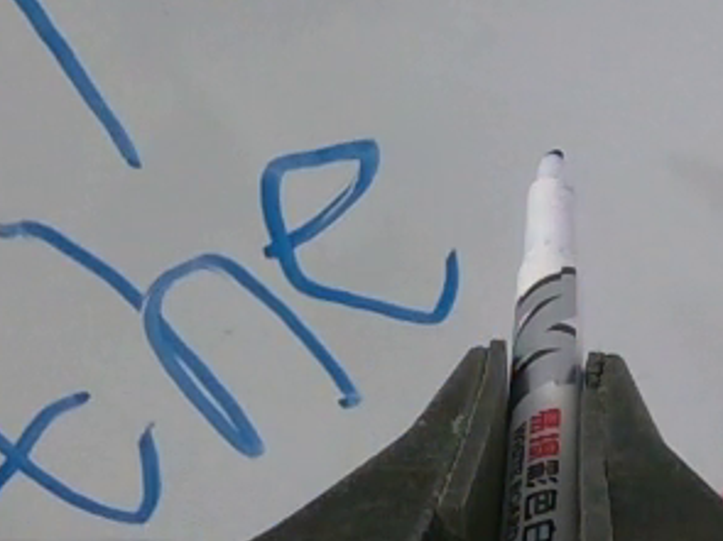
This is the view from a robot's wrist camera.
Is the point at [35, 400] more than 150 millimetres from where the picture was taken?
yes

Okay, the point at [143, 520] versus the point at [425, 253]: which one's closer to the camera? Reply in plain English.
Of the point at [143, 520] and the point at [425, 253], the camera is closer to the point at [425, 253].

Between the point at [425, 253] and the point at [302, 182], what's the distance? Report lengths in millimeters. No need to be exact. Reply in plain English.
The point at [425, 253] and the point at [302, 182] are 30 millimetres apart.

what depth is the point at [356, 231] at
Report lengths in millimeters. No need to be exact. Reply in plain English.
In camera coordinates, the point at [356, 231] has a depth of 223 millimetres.

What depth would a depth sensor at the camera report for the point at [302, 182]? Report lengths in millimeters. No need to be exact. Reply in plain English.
Seen from the camera, the point at [302, 182] lies at a depth of 216 millimetres.

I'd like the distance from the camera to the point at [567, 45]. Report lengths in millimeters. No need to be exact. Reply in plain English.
From the lens, the point at [567, 45] is about 204 millimetres away.

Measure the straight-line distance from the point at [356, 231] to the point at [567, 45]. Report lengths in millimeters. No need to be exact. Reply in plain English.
The vector from the point at [356, 231] to the point at [567, 45] has a length of 57 millimetres.

